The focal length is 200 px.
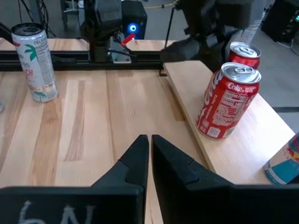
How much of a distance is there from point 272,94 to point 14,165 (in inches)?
90.77

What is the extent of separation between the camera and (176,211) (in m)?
0.067

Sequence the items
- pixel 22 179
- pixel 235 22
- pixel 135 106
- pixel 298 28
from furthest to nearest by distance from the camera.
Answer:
1. pixel 298 28
2. pixel 135 106
3. pixel 22 179
4. pixel 235 22

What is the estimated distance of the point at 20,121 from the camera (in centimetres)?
38.6

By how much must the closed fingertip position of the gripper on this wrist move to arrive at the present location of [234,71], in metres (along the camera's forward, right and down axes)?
(0.191, 0.120, -0.077)

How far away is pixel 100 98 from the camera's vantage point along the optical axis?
47.0 centimetres

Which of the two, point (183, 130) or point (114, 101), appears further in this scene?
point (114, 101)

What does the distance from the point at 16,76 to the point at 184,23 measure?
10.270 ft

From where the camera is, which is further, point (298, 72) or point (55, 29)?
point (298, 72)

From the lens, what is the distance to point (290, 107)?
1983mm

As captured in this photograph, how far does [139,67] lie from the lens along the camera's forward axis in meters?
0.572

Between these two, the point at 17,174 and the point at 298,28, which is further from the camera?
the point at 298,28

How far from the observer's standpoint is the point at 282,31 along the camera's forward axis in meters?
2.987

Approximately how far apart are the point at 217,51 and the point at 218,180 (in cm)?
30.4

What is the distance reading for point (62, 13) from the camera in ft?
8.269

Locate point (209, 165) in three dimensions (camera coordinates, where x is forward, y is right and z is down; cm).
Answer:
(34.2, 9.7, 8.8)

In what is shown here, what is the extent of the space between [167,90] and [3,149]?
1.239ft

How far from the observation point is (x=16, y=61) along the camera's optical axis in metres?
0.504

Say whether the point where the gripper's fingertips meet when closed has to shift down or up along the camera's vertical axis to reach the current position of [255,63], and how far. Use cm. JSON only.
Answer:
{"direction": "up", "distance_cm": 10.0}

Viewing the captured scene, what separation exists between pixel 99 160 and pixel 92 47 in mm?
305

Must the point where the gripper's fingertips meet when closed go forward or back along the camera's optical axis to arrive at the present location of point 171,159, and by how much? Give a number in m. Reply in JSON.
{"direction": "back", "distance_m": 0.033}

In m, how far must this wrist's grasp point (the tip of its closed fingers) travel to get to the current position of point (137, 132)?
0.304

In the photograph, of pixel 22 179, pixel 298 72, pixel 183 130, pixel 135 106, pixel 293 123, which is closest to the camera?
pixel 22 179

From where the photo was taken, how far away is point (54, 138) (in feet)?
1.216

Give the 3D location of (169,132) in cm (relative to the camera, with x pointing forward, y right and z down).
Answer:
(42.4, 4.0, 4.3)

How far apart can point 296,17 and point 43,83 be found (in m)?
3.533

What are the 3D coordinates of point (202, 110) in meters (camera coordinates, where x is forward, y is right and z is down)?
(0.353, 0.090, -0.003)
